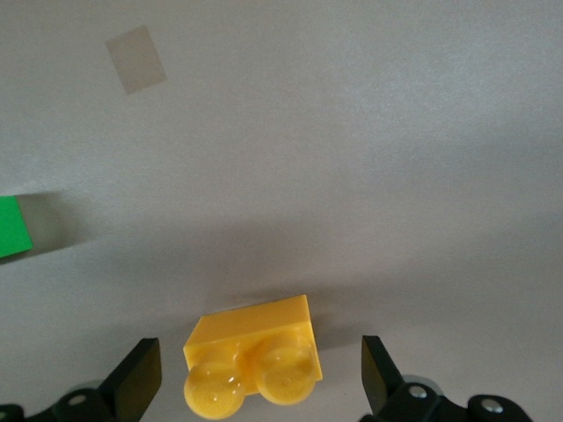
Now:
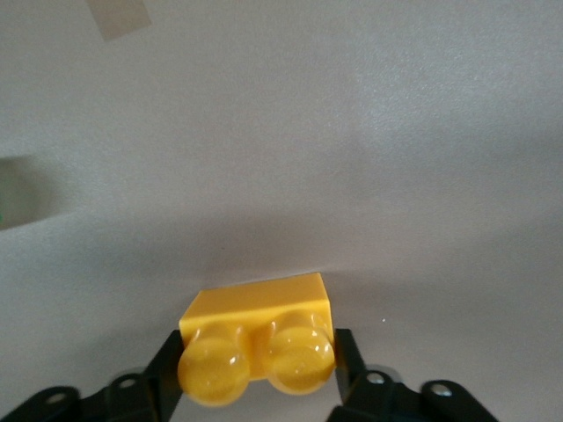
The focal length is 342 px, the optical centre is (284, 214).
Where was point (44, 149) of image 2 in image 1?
[72, 185]
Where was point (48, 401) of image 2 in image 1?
on the gripper
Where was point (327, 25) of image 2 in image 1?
[319, 80]
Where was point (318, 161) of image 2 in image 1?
[310, 197]
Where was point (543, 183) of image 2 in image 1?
[510, 217]
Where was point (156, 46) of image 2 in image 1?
[170, 98]
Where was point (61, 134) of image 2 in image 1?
[87, 173]
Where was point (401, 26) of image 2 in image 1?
[384, 81]
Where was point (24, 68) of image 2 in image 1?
[58, 117]
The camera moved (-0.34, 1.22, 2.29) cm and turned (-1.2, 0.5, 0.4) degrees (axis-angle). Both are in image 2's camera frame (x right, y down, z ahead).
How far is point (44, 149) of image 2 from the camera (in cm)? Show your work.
Same point in image 1: (72, 185)
Lens distortion: small
Without the rotation = (72, 185) rotated by (1.2, -0.5, -0.4) degrees = (67, 179)
Disparity in y = 179 - 149 = 30 px
Pixels from centre = 179 - 214 = -35 px
Depth = (focal length * move down - pixels from centre * move ahead) / disparity = (342 * 1.22 - (-35) * 2.29) / 30 = (417.24 - (-80.15)) / 30 = 497.39 / 30 = 16.6 cm
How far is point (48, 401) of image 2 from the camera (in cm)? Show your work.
Same point in image 1: it moves with the camera, so can't triangulate
Depth: about 10.0 cm
